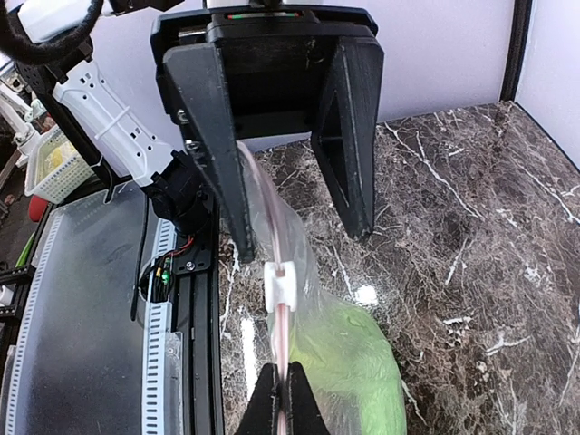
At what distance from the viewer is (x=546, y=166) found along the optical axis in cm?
43.5

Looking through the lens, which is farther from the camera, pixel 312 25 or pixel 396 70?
pixel 396 70

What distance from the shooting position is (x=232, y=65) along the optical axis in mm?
116

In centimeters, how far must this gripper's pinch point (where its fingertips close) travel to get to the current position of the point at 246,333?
32.7

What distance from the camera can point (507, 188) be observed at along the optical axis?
0.435 meters

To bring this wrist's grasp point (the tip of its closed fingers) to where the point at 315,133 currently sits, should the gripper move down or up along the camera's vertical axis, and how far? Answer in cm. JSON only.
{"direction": "up", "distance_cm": 9.6}

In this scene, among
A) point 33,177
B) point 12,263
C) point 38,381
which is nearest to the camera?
point 38,381

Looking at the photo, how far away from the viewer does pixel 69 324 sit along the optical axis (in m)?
0.468

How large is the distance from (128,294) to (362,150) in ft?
1.642

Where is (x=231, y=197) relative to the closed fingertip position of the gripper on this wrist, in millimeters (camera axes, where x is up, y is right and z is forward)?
(59, -16, 5)

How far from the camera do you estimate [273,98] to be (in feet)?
0.464

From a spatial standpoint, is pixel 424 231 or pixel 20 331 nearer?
pixel 424 231

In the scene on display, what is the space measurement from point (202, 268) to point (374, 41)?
1.394ft

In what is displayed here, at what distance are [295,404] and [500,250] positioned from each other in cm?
44.4

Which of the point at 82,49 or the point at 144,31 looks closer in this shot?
the point at 82,49

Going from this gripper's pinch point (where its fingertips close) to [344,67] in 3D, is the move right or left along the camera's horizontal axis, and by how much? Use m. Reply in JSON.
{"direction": "right", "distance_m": 0.024}

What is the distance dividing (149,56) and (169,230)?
0.328 metres

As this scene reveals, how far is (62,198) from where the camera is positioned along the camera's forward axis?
70.6 cm

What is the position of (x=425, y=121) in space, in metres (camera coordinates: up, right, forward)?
(0.199, 0.298, 0.576)

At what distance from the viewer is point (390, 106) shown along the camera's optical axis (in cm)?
61.4

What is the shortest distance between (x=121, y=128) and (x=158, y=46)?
0.308 meters

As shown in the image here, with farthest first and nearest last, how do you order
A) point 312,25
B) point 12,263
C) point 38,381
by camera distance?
1. point 12,263
2. point 38,381
3. point 312,25

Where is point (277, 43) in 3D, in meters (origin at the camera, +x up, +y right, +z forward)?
(0.068, -0.002, 0.108)

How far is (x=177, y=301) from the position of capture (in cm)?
45.7

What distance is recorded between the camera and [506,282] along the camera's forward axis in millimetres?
348

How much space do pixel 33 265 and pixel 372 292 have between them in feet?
2.482

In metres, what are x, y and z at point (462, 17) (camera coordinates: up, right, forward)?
(0.405, 0.365, 0.462)
